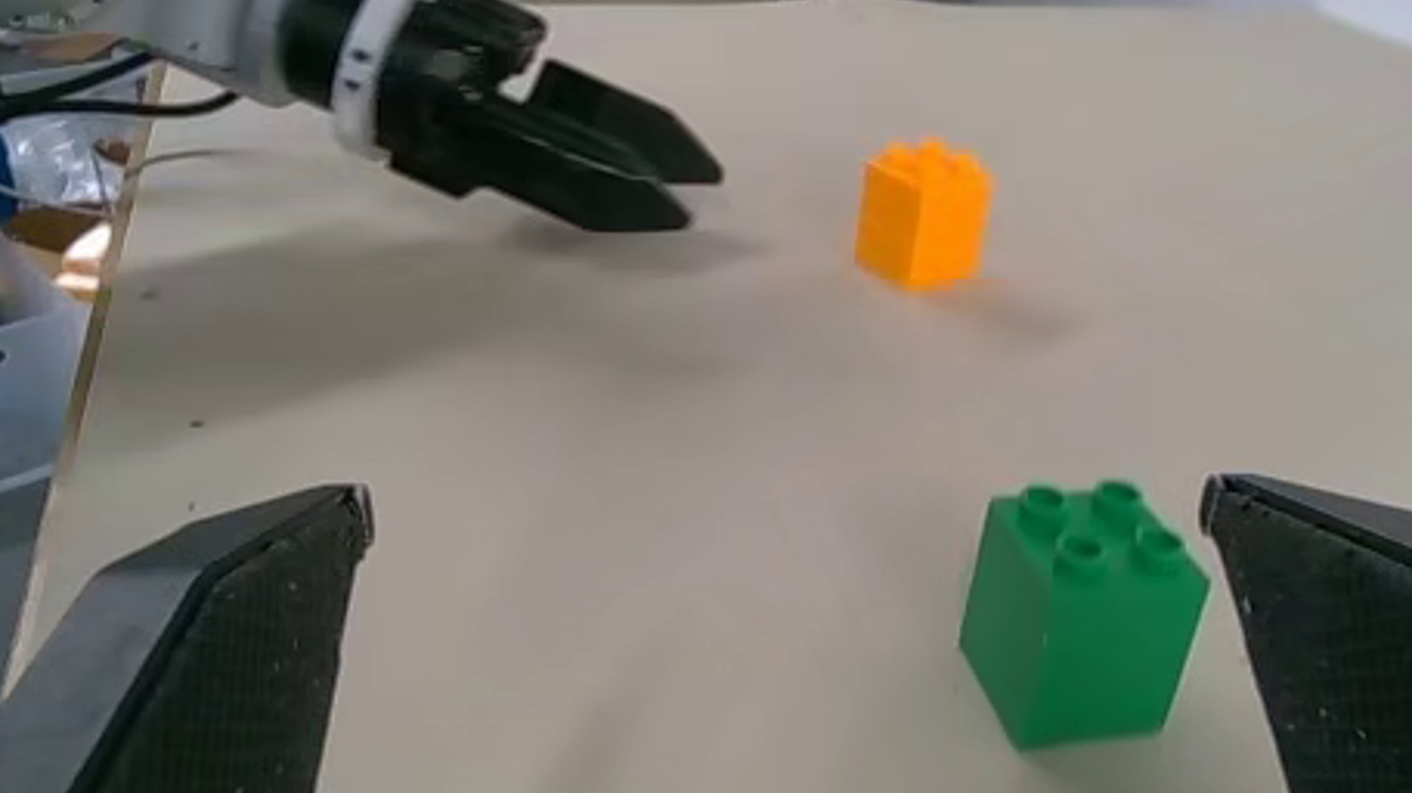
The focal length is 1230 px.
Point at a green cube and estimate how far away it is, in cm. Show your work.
Pixel: (1088, 608)
Endpoints: (1079, 492), (1091, 742)
Size in pixels = sqrt((1091 - 1079)**2 + (742 - 492)**2) = 250 px
Actual size ~ 4.7 cm
Distance = focal length * actual size / size in pixels = 1230 * 4.7 / 250 = 23.1 cm
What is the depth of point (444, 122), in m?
0.38
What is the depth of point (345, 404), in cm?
32.1
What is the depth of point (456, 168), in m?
0.39
